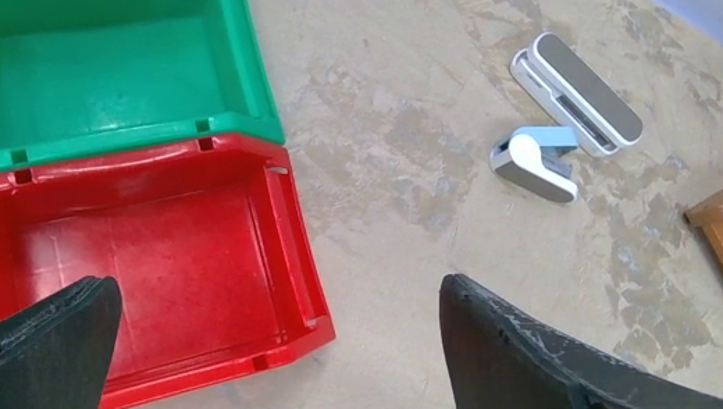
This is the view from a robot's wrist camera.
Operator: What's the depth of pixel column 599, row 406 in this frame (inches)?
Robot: 2.9 inches or so.
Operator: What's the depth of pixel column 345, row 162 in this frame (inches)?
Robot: It's roughly 16.2 inches from the lens.
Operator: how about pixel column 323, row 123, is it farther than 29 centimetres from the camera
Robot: yes
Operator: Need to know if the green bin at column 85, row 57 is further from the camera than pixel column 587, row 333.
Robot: no
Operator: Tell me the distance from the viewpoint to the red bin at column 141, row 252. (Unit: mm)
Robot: Close to 351 millimetres.
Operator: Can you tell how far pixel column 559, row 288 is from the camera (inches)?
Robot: The depth is 17.7 inches.
